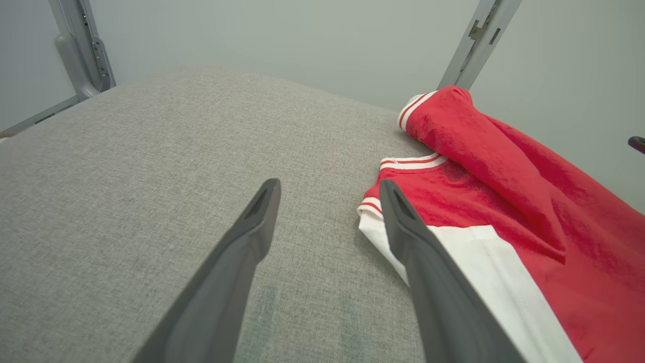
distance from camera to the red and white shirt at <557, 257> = 17.7 cm
